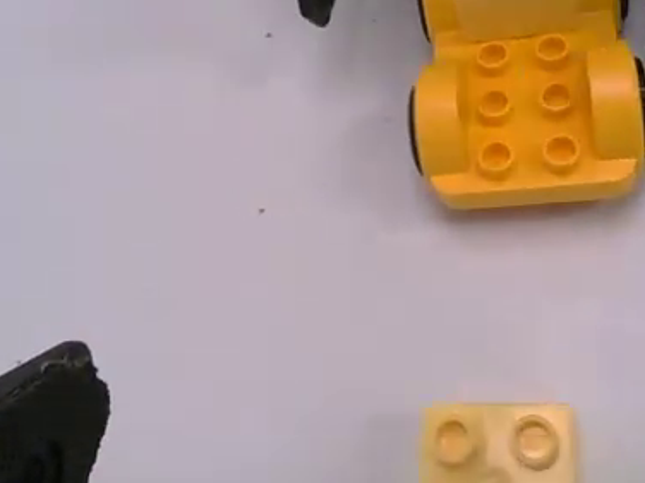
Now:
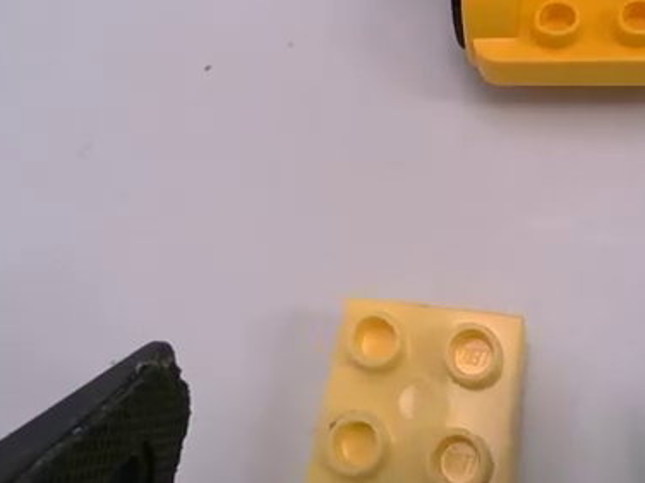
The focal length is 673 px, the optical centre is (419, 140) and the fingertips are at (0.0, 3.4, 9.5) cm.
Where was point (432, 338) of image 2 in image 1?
[499, 431]
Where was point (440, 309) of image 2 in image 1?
[501, 405]
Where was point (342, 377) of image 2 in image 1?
[429, 475]
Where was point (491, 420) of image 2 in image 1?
out of view
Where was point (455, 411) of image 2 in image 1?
out of view
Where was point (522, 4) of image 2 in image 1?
[468, 144]
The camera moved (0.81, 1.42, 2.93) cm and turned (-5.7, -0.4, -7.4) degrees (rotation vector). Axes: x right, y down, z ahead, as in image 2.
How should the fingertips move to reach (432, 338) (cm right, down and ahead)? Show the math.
Same point in image 1: (499, 431)
Lens distortion: small
Corrected for the turn = (499, 431) rotated by (5.7, 0.4, 7.4) degrees = (468, 363)
Shift in x = 468 − 432 = 36 px
Pixels from centre = 468 − 419 = 49 px
Depth = (focal length × move right − pixels from centre × move ahead) ÷ shift = (673 × 0.81 − 49 × 2.93) ÷ 36 = (545.13 − 143.57) ÷ 36 = 401.56 ÷ 36 = 11.2 cm
Right of the camera = (x − centre x) × depth ÷ focal length = (432 − 419) × 11.2 ÷ 673 = 0.2 cm
Down from the camera = (y − centre y) × depth ÷ focal length = (338 − 140) × 11.2 ÷ 673 = 3.3 cm
Offset = (right, down, depth) − fingertips = (0.2, 3.3, 11.2) − (0.0, 3.4, 9.5) = (0.2, -0.1, 1.7) cm
Is that point where the fingertips would close? no
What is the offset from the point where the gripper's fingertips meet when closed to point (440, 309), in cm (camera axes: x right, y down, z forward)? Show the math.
Same point in image 1: (501, 405)
Lens distortion: small
Corrected for the turn = (501, 405) rotated by (5.7, 0.4, 7.4) degrees = (473, 339)
Shift in x = 473 − 440 = 33 px
Pixels from centre = 473 − 419 = 54 px
Depth = (focal length × move right − pixels from centre × move ahead) ÷ shift = (673 × 0.81 − 54 × 2.93) ÷ 33 = (545.13 − 158.22) ÷ 33 = 386.91 ÷ 33 = 11.7 cm
Right of the camera = (x − centre x) × depth ÷ focal length = (440 − 419) × 11.7 ÷ 673 = 0.4 cm
Down from the camera = (y − centre y) × depth ÷ focal length = (309 − 140) × 11.7 ÷ 673 = 2.9 cm
Offset = (right, down, depth) − fingertips = (0.4, 2.9, 11.7) − (0.0, 3.4, 9.5) = (0.4, -0.5, 2.2) cm
Is that point where the fingertips would close? no
